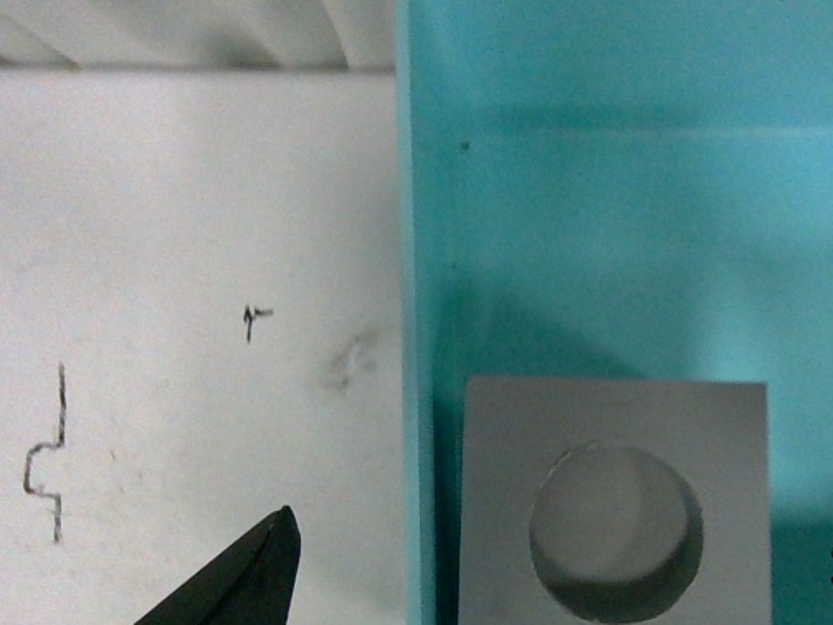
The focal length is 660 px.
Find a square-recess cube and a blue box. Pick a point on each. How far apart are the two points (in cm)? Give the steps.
Square-recess cube: pixel (615, 551), depth ≈ 19.4 cm
Blue box: pixel (675, 177), depth ≈ 28.1 cm
Gap across the image ≈ 14.3 cm
Depth gap = 28.1 − 19.4 = 8.7 cm
Total distance = √(gap across the image² + depth gap²) = √(14.3² + 8.7²) = 16.7 cm
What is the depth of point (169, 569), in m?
0.262
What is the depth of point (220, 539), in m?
0.264
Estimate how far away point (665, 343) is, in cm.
27.2
